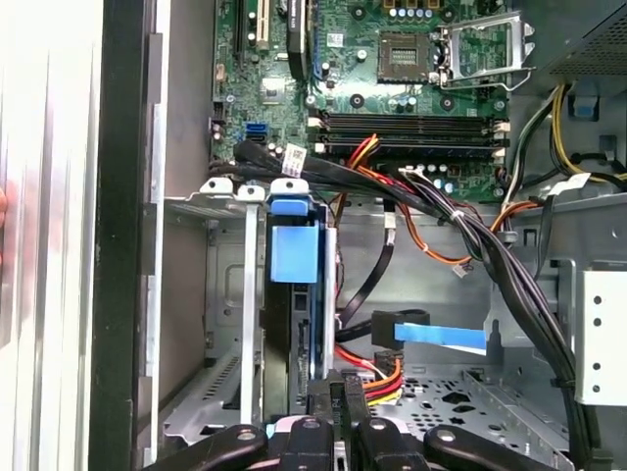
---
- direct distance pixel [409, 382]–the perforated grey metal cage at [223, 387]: 15.4 cm.
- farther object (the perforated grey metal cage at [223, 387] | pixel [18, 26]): Pixel [18, 26].
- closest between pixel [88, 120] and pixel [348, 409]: Pixel [348, 409].
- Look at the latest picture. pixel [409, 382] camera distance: 31.5 cm.
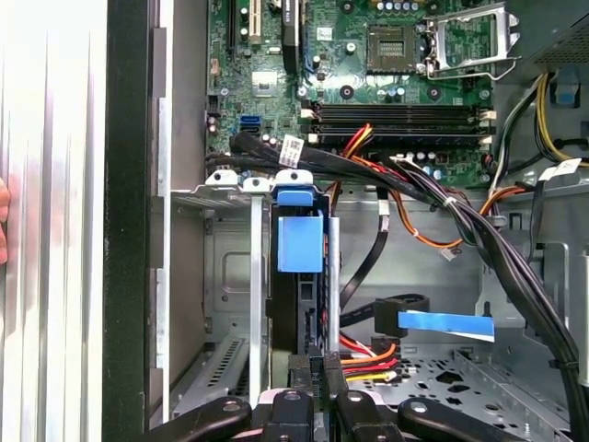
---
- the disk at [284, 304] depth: 17.6 cm.
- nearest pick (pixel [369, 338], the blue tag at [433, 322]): The blue tag at [433, 322].
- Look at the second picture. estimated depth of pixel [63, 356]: 33.1 cm.
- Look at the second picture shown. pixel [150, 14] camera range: 15.9 cm.
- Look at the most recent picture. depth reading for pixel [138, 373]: 15.5 cm.
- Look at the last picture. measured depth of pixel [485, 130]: 29.5 cm.
